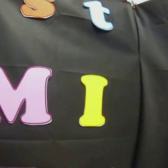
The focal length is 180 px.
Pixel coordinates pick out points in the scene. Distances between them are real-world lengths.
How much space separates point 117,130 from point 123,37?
688 mm

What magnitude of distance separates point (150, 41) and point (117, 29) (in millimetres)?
240

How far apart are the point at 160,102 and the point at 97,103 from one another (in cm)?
38.7

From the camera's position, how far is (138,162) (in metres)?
0.974

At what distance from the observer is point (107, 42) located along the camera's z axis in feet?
3.556

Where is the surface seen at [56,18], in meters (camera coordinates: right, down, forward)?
(-0.140, -0.457, 0.979)

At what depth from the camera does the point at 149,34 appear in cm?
113.5

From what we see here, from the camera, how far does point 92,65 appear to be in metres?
0.989

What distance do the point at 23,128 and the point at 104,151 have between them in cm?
47.1

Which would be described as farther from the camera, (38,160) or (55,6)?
(55,6)

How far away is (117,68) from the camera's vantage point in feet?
3.484

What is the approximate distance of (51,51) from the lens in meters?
0.906

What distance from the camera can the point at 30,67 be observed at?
2.738ft

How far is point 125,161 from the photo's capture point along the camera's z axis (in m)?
0.969

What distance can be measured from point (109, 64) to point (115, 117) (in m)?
0.355

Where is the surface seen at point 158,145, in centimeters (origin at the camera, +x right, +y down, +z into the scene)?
(46.1, 38.3, 92.5)

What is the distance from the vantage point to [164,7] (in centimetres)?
104.8

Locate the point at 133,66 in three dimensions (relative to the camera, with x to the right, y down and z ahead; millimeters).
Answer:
(323, -136, 1127)

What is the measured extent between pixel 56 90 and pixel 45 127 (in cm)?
21.6
